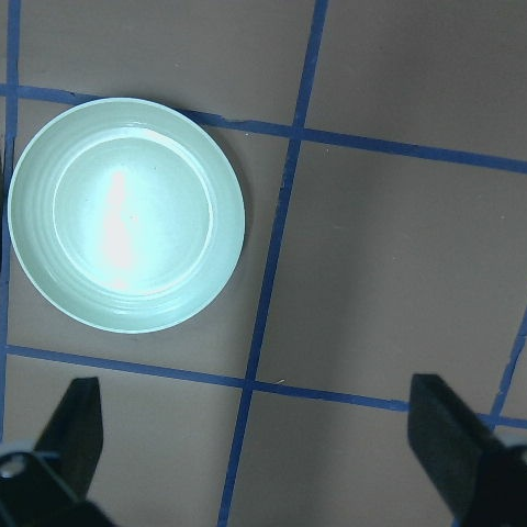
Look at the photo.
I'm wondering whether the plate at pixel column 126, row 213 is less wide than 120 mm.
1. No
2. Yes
1
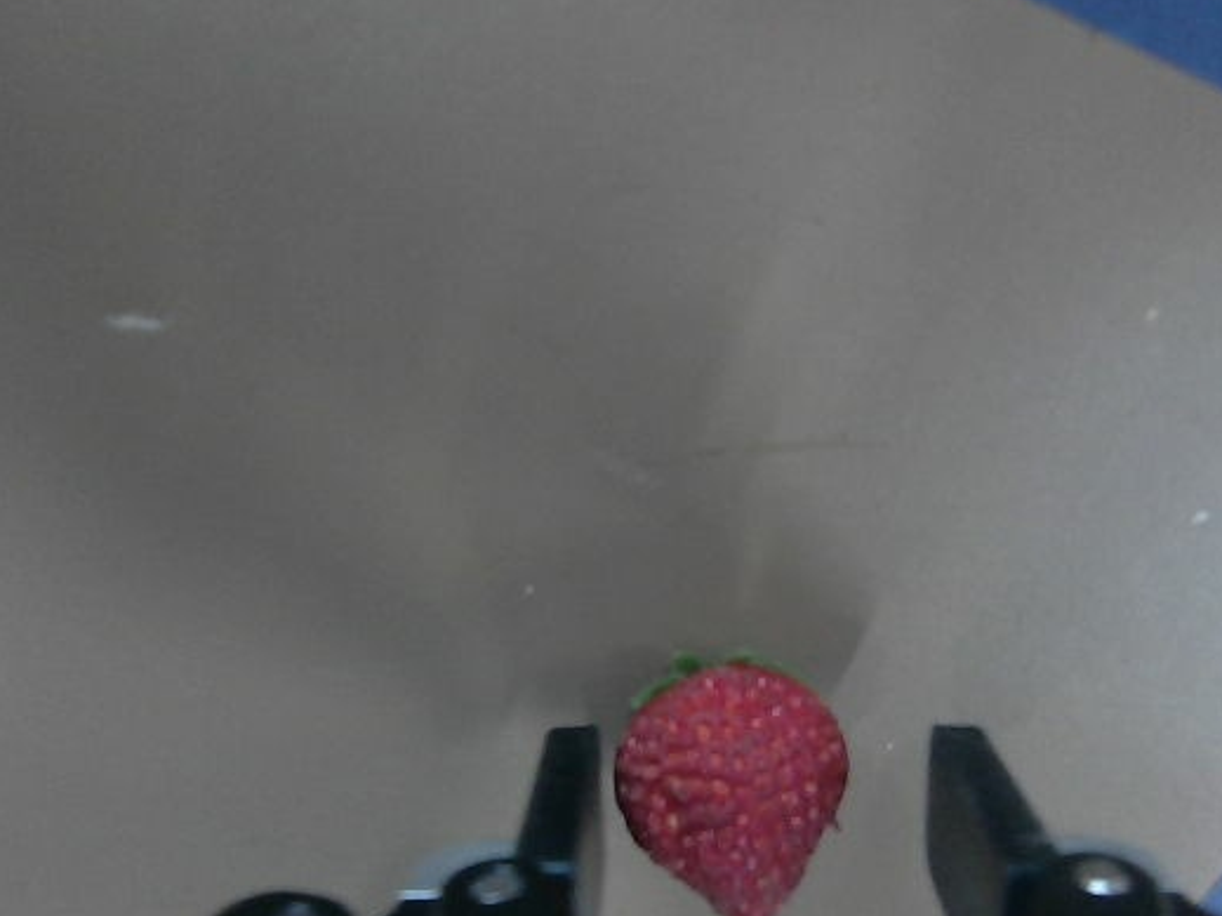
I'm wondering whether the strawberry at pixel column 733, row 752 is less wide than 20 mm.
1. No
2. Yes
1
